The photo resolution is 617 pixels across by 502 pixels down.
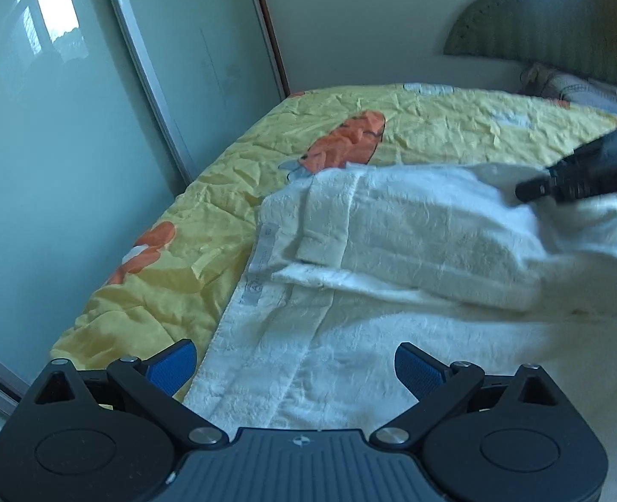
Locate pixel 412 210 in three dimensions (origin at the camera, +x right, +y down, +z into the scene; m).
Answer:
(0.071, -0.028, 0.208)

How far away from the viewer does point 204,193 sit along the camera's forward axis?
35.8 centimetres

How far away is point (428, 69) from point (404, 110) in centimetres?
92.9

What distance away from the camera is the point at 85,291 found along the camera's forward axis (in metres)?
0.598

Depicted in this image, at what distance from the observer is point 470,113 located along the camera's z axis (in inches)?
17.41

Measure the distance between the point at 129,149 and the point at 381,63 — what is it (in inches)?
42.43

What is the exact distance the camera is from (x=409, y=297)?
0.195m

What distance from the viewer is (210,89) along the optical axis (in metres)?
0.910

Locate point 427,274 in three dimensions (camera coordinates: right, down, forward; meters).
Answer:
(0.077, 0.014, 0.197)

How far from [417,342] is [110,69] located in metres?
0.841

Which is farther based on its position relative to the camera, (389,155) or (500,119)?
(500,119)

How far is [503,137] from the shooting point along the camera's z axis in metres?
0.371

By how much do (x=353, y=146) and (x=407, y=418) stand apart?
1.198 ft

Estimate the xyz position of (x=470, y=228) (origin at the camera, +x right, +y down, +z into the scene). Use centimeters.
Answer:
(10.6, -1.5, 19.0)

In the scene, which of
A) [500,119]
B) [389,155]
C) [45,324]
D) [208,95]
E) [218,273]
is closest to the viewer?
[218,273]

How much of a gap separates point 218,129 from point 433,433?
1074 millimetres

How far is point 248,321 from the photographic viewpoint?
21.0cm

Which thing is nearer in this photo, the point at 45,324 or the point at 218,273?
the point at 218,273

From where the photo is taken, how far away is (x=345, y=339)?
7.31 inches

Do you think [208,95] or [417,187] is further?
[208,95]

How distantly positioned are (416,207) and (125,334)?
23.7 cm

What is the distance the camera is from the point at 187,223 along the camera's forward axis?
318 millimetres

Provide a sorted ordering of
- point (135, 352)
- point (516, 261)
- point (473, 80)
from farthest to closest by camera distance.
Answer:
point (473, 80) → point (135, 352) → point (516, 261)
